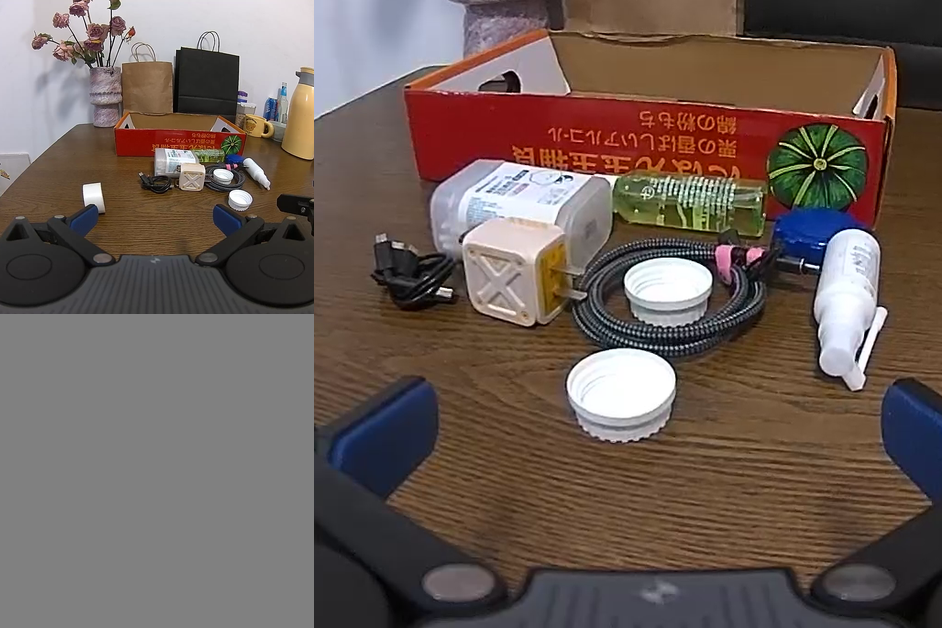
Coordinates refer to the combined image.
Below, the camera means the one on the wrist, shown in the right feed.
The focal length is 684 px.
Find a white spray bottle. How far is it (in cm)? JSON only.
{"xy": [847, 299], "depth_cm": 28.8}
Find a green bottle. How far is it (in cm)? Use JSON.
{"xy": [691, 198], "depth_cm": 38.9}
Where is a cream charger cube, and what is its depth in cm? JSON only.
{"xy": [515, 287], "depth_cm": 30.8}
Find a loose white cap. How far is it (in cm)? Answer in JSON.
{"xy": [622, 395], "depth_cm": 25.0}
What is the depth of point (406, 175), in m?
0.498
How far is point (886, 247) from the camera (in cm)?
38.1
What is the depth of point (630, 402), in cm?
24.6
